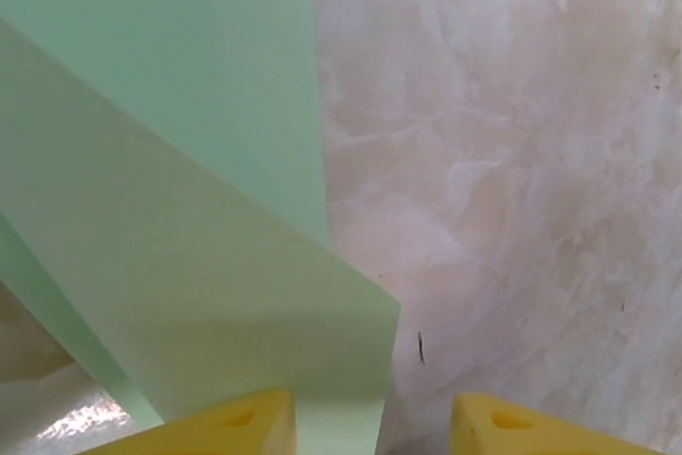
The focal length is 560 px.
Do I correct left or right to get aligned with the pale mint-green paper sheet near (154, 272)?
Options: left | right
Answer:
left
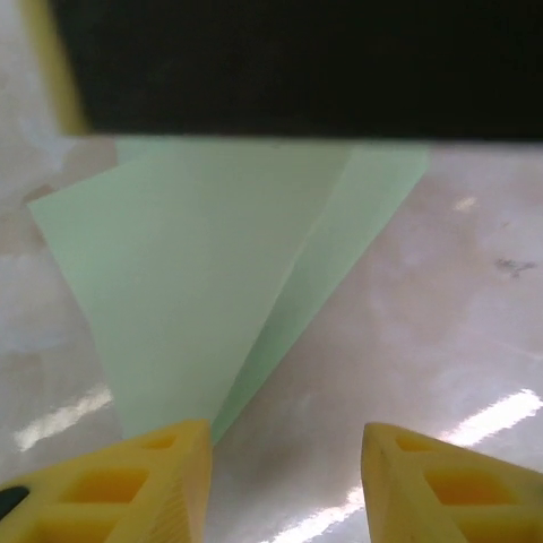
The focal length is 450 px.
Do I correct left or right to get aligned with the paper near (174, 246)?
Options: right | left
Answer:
left
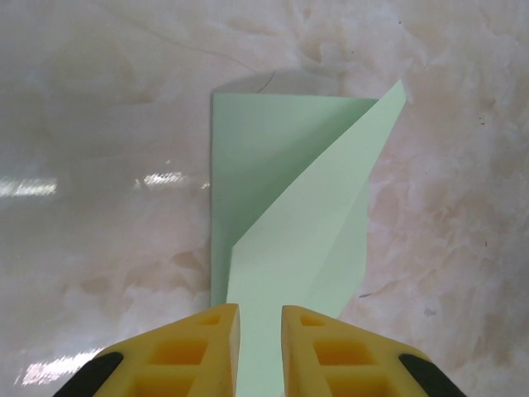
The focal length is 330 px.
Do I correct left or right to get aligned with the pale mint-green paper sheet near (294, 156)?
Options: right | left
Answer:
right
